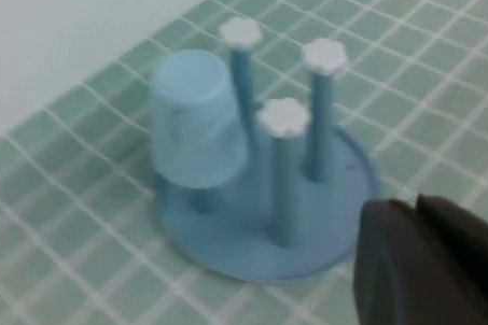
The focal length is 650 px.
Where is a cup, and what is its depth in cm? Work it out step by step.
Location: (194, 122)
Endpoints: (198, 49), (200, 188)
Span in pixels = √((200 - 198)² + (188 - 49)²) = 139 px
True span ≈ 10.1 cm
Distance = focal length × true span / span in pixels = 650 × 10.1 / 139 = 47.2 cm
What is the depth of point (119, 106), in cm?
63.8
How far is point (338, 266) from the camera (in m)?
0.491
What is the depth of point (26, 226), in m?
0.549
